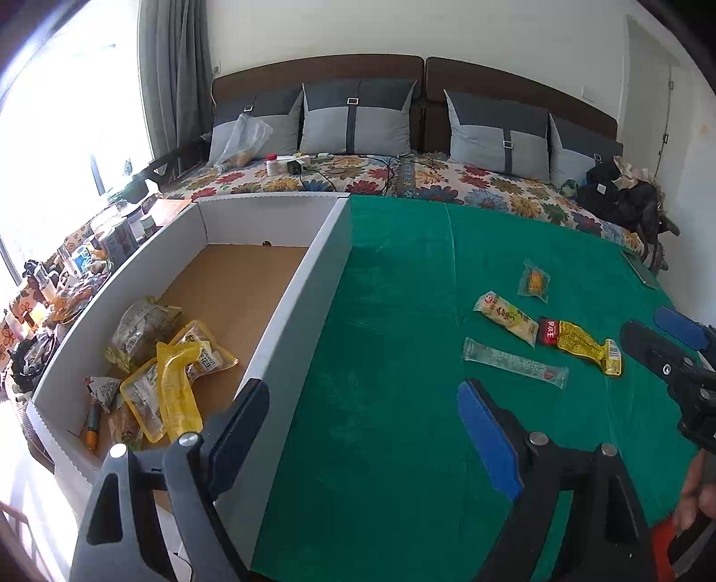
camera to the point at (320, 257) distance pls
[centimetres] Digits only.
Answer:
29.9
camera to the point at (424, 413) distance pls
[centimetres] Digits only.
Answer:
26.7
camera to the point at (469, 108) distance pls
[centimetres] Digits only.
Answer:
101.9
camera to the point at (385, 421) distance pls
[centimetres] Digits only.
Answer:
26.4
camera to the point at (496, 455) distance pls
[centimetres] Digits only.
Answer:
7.1
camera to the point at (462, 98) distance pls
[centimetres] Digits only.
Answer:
101.2
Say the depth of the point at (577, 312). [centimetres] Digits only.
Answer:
36.5
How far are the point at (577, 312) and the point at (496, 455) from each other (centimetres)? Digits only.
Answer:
44.0
